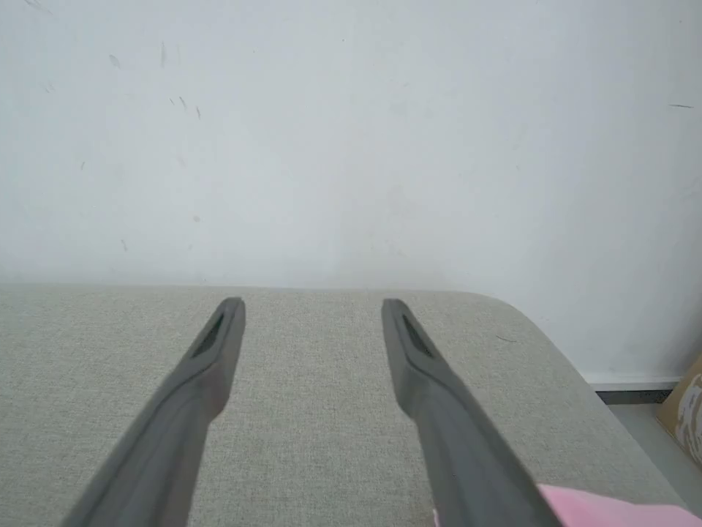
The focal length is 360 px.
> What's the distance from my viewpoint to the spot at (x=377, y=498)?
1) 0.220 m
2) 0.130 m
1
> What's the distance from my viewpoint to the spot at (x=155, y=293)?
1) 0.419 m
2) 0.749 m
1
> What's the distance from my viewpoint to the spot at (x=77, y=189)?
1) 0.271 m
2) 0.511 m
2
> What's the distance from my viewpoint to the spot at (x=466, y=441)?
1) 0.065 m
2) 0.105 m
1
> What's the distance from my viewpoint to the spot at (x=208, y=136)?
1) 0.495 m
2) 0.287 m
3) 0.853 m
1
